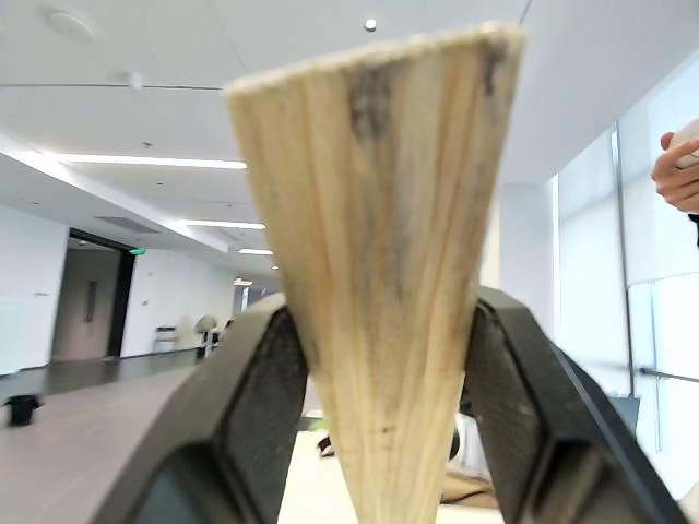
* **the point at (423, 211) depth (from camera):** 6.0 cm
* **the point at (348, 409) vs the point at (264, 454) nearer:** The point at (264, 454)
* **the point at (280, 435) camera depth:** 6.9 cm
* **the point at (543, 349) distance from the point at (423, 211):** 3.3 cm
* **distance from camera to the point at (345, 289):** 6.7 cm
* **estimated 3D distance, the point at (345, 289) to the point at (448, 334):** 2.7 cm
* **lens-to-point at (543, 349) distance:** 6.0 cm
